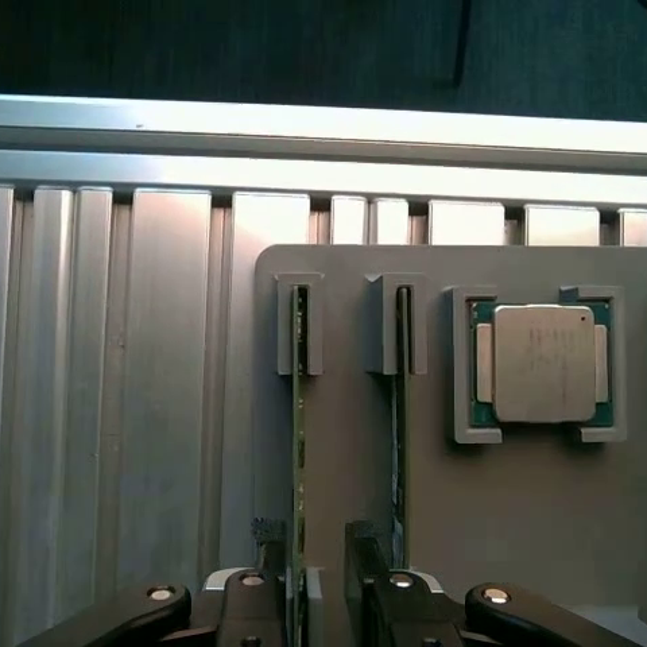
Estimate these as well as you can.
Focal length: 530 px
Question: Does the square silver processor measure less than 5 centimeters from side to side? (Y/N)
Answer: Y.

Question: What depth would a depth sensor at the camera report for the square silver processor? [cm]
Answer: 19.3

